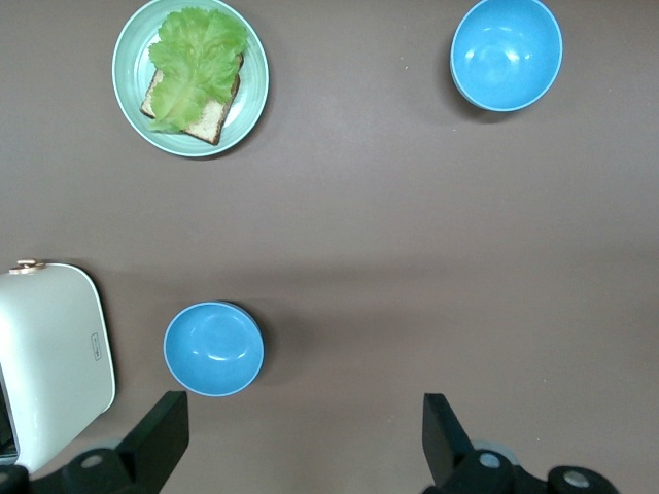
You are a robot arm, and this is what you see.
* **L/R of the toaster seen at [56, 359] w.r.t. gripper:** left
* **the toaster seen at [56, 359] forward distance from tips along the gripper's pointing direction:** 30.0 centimeters
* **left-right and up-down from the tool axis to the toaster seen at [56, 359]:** left 32.1 centimeters, then down 9.4 centimeters
